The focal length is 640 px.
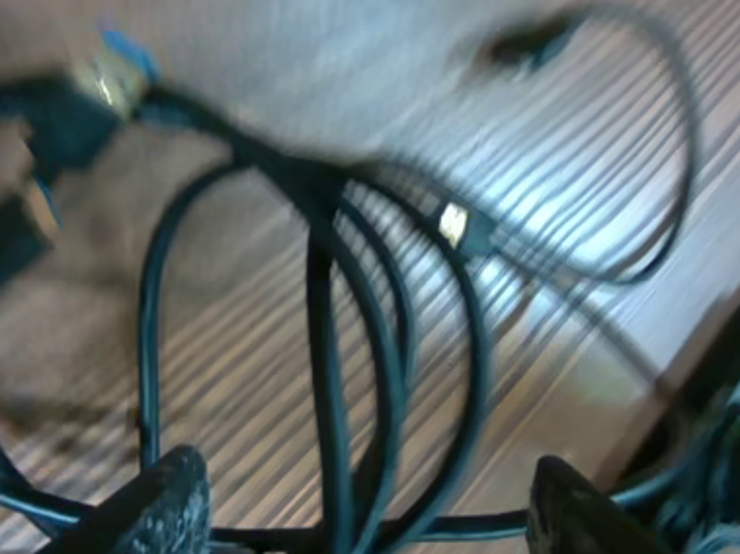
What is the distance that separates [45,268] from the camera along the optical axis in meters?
0.170

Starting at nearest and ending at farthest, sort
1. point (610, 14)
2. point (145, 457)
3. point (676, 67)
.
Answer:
1. point (145, 457)
2. point (610, 14)
3. point (676, 67)

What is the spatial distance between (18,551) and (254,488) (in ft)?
0.228

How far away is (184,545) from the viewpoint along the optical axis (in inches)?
3.29

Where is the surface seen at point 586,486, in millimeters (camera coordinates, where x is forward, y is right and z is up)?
(81, 28, -27)

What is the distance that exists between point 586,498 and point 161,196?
0.481 ft

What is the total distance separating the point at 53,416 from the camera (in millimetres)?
176

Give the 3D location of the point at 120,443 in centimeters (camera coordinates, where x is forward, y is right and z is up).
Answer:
(18.7, -7.3, -4.9)

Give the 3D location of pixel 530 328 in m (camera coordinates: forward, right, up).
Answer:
(0.279, 0.071, -0.023)

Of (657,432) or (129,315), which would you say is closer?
(129,315)

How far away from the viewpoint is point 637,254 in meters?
0.316

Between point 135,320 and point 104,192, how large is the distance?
0.038 m

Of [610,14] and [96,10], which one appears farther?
[610,14]

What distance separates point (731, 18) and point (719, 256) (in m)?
0.132

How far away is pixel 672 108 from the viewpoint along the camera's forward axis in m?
0.317

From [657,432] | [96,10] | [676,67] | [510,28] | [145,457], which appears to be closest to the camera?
[96,10]

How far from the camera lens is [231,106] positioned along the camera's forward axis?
0.629 ft

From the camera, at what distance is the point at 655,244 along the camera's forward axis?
324mm

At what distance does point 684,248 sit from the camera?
33.9cm

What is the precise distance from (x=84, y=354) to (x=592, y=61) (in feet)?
0.780

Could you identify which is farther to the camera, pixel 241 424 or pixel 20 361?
pixel 241 424

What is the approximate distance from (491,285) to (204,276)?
12.2cm

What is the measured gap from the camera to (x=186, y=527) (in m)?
0.084
